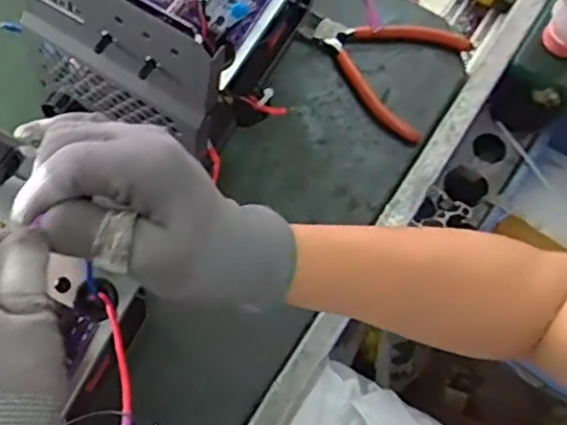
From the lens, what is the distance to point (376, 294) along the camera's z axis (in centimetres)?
39.3

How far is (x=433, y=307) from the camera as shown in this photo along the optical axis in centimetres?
40.5

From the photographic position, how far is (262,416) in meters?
0.504

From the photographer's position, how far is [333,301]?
0.391 meters

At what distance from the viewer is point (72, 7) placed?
0.418 m

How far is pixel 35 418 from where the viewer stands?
241mm

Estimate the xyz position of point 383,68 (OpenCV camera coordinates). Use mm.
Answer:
(79, -123, 618)

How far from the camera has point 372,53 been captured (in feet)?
2.048

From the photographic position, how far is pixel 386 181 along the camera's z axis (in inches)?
23.15

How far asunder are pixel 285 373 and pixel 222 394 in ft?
0.167

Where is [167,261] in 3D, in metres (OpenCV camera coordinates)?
(-0.055, 0.023, 0.307)

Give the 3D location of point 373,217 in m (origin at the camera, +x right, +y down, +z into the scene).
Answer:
(0.068, 0.005, 0.584)

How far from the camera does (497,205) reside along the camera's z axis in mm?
653
